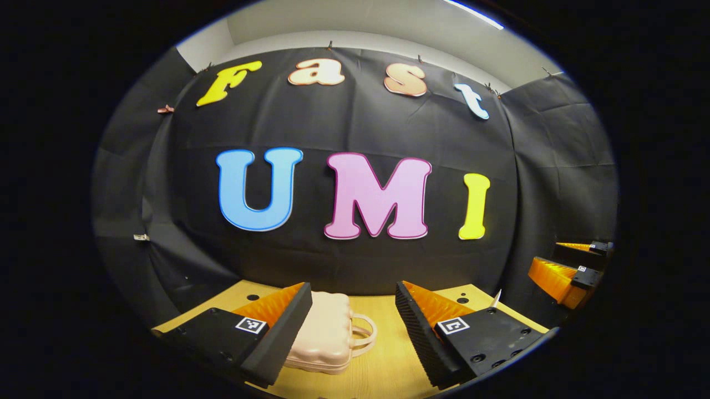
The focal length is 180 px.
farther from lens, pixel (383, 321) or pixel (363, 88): pixel (363, 88)
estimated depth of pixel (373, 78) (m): 0.588
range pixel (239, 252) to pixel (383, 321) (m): 0.623
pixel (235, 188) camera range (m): 0.545
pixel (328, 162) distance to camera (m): 0.587
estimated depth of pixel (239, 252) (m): 0.598
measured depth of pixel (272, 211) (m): 0.570
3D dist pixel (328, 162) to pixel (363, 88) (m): 0.391
